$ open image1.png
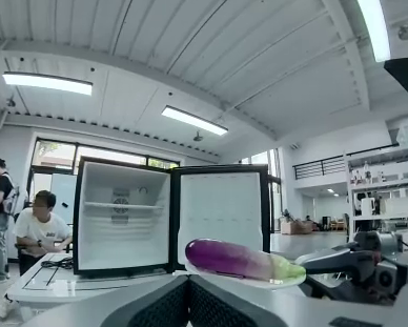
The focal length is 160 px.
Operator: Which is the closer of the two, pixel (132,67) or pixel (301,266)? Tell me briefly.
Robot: The closer one is pixel (301,266).
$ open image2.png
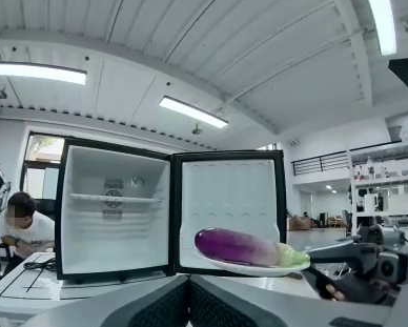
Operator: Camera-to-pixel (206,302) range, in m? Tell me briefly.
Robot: The camera is 0.07 metres from pixel (206,302).
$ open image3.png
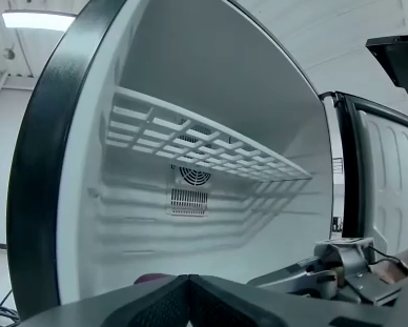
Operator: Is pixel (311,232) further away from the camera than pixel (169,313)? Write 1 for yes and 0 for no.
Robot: 1
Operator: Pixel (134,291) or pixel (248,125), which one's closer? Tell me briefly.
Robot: Going with pixel (134,291).
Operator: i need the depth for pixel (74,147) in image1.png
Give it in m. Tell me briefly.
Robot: 2.98 metres.
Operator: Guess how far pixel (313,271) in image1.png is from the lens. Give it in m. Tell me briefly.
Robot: Looks like 0.15 metres.
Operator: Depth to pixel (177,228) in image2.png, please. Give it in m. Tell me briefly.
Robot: Looks like 0.53 metres.
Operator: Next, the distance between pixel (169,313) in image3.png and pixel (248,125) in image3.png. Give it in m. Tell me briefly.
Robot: About 0.40 metres apart.
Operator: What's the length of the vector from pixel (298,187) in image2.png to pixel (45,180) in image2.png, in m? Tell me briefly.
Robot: Estimated: 6.29 metres.
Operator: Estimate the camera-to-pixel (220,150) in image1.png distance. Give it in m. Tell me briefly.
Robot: Its depth is about 4.50 metres.
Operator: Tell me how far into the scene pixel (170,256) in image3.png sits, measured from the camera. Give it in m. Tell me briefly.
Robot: The depth is 0.27 metres.
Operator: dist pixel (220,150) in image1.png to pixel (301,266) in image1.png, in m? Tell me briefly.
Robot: About 4.39 metres.
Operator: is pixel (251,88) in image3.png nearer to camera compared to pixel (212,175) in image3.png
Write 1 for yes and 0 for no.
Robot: 1
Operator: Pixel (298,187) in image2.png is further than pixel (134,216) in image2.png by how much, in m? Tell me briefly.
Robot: Pixel (298,187) in image2.png is farther by 3.99 metres.
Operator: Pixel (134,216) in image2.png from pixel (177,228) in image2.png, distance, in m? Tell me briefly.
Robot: Roughly 0.29 metres.
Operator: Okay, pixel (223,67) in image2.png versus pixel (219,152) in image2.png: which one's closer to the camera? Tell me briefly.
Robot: It looks like pixel (219,152) in image2.png is nearer.
